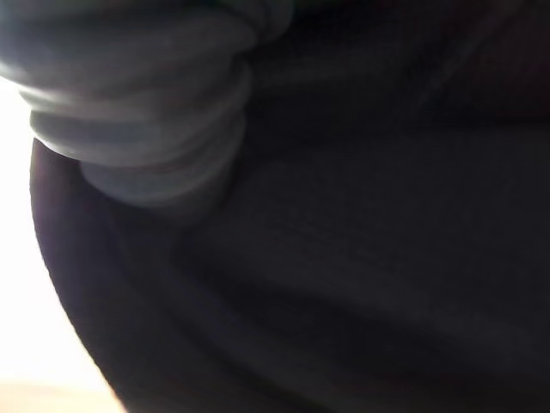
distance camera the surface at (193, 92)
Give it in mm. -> 63
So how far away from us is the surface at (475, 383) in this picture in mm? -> 70
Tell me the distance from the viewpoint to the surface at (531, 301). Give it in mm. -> 67
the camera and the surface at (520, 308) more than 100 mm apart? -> no
